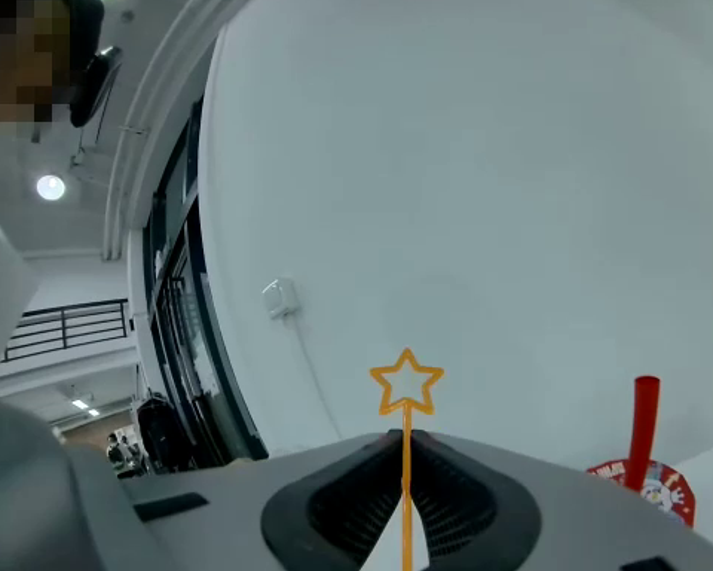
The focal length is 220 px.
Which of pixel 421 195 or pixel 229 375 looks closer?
pixel 421 195

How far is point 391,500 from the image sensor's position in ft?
0.254

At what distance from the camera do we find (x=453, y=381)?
1.133 ft

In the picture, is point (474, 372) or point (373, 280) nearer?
point (474, 372)

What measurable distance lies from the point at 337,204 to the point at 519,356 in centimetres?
47.6

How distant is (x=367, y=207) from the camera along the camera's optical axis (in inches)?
18.22

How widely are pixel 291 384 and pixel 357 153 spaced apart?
1.986 ft

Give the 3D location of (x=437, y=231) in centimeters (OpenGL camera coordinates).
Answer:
(13.8, 9.8, -37.5)

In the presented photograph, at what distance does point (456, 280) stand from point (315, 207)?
0.378 meters

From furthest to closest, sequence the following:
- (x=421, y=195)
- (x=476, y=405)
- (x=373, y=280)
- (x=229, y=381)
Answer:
(x=229, y=381)
(x=373, y=280)
(x=421, y=195)
(x=476, y=405)

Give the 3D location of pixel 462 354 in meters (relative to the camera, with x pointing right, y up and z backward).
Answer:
(0.180, -0.116, -0.339)

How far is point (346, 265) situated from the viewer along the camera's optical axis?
0.491 m

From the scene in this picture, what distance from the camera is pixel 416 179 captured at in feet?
1.316

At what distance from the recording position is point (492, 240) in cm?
32.0

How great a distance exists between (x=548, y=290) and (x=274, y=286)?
1.975ft

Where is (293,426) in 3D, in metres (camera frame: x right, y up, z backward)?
(-0.207, -0.412, -0.600)

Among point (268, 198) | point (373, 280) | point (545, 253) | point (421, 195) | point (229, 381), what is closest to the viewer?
point (545, 253)

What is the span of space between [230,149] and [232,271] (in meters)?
0.527

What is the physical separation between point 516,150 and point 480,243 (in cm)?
17.7

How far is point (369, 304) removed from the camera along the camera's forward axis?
456 mm

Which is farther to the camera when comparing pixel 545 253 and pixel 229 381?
pixel 229 381

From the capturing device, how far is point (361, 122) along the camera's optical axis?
48.1 cm

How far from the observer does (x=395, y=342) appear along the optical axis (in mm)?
418
